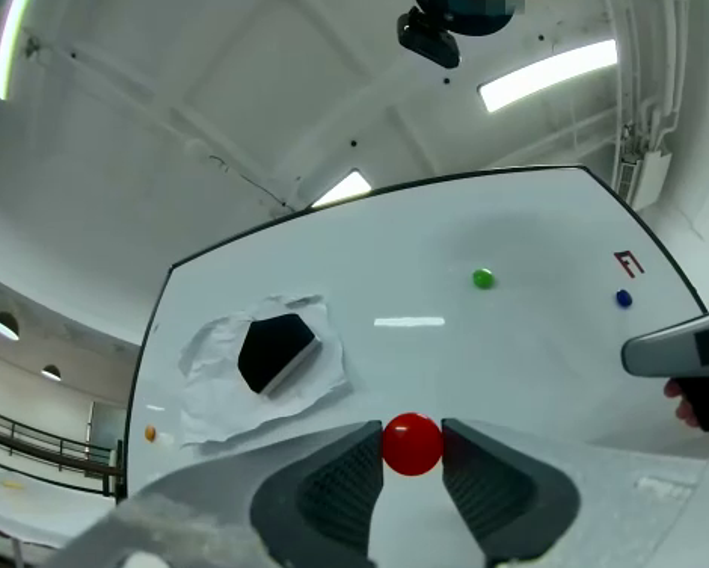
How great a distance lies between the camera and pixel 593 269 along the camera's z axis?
0.786 ft

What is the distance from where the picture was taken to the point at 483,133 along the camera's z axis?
1.908 metres

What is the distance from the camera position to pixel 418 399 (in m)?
0.236

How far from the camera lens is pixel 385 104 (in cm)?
185.9

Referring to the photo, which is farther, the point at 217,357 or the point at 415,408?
the point at 217,357

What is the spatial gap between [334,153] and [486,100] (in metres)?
1.550

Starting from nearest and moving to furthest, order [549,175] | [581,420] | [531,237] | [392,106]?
[581,420] < [531,237] < [549,175] < [392,106]

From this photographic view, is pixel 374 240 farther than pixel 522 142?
No

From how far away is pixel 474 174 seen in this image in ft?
1.496

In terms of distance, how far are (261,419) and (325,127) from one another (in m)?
2.473

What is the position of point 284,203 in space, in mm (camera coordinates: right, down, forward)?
(-839, -946, 2655)

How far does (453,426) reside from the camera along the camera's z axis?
91mm

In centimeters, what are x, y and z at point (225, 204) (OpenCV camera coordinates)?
(-152.2, -92.3, 254.1)

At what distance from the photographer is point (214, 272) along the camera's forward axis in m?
0.517

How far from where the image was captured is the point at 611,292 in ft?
0.687

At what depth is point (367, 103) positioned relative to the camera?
1.865 meters

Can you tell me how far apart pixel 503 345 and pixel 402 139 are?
245.4cm

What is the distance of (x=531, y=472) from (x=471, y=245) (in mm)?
353

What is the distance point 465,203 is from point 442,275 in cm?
19.0

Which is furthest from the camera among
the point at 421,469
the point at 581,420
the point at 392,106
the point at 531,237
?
the point at 392,106

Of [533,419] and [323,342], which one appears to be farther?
[323,342]

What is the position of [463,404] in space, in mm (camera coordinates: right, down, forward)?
(119, 137, 215)

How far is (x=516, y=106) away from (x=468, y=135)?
59.0 cm
